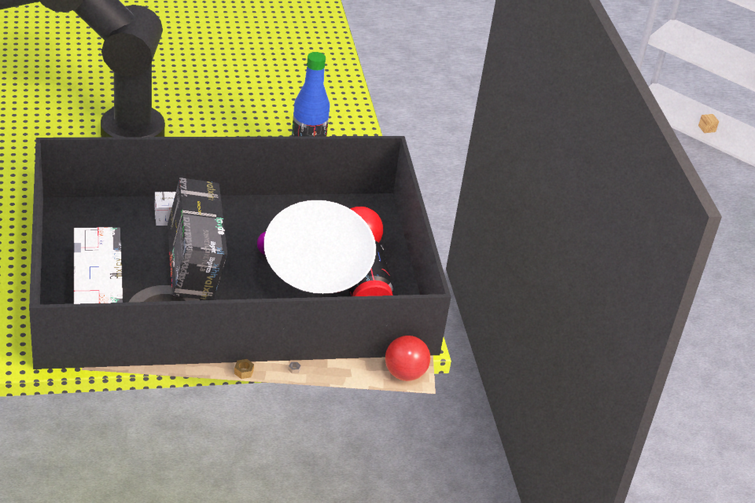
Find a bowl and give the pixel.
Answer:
(319, 247)

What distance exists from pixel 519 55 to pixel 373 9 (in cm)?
162.4

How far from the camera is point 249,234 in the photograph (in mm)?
2313

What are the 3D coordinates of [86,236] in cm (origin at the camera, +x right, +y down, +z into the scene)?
(-44.3, -2.2, 215.9)

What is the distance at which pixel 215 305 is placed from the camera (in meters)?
2.010

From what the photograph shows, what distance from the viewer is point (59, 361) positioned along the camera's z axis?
2033 mm

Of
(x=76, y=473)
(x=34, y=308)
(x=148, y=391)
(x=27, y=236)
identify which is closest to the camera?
(x=34, y=308)

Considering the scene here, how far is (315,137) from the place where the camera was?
233.9 cm

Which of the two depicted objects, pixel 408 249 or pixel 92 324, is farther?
pixel 408 249

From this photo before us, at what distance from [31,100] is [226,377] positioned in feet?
2.509

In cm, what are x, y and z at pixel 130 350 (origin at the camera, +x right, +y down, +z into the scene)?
(-35.6, 14.3, 204.2)

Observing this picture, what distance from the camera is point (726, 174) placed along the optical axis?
394.6 cm

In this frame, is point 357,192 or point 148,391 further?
point 148,391

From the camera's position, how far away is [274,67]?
270.1cm

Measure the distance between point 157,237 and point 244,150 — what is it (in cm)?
20.4

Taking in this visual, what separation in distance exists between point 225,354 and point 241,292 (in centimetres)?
15.4

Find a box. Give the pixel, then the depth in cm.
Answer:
(197, 239), 210.1 cm

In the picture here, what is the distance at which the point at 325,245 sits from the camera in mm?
2212

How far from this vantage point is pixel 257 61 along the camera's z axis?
2.711 metres
